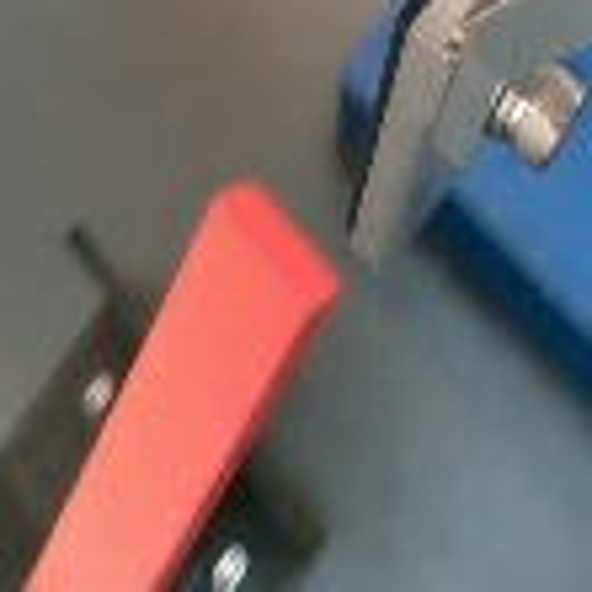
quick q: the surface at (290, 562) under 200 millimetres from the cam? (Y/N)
N

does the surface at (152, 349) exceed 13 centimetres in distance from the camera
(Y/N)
Y

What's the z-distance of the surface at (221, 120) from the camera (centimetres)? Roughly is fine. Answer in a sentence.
The surface at (221, 120) appears at a camera distance of 38 centimetres.

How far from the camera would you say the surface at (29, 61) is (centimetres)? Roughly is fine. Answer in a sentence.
From where the picture was taken, the surface at (29, 61) is about 39 centimetres away.

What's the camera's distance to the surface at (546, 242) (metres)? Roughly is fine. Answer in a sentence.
Along the camera's viewing axis, the surface at (546, 242) is 0.32 metres out.

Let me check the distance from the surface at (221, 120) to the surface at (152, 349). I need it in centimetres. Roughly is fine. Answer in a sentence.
Measured in 3D, the distance from the surface at (221, 120) to the surface at (152, 349) is 13 centimetres.

